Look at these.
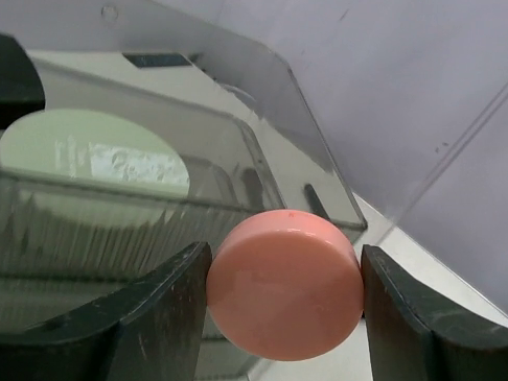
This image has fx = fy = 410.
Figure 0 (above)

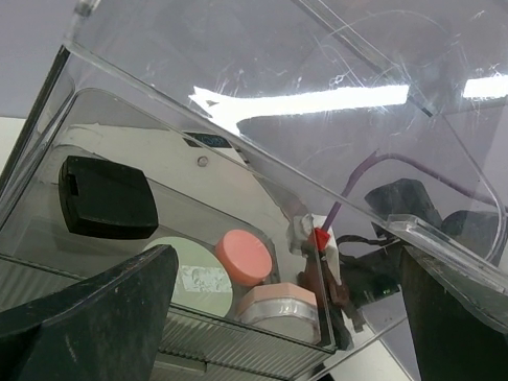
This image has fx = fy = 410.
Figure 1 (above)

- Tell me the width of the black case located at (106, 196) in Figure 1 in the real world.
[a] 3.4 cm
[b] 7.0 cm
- [b]
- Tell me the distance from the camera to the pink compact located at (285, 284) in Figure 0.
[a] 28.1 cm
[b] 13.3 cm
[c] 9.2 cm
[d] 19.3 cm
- [b]
